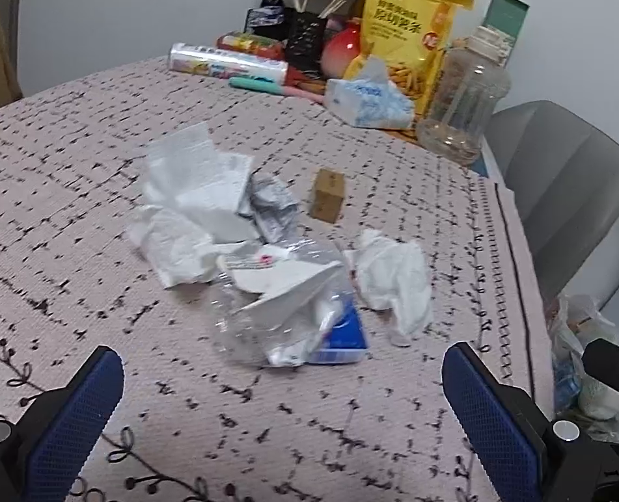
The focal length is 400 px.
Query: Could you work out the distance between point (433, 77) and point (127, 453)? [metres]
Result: 0.812
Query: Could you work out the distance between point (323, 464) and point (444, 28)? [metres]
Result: 0.774
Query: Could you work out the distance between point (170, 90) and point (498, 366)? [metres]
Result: 0.546
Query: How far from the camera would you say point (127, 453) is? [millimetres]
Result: 166
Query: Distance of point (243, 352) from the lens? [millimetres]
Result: 223
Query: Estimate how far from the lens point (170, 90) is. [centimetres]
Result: 53.4
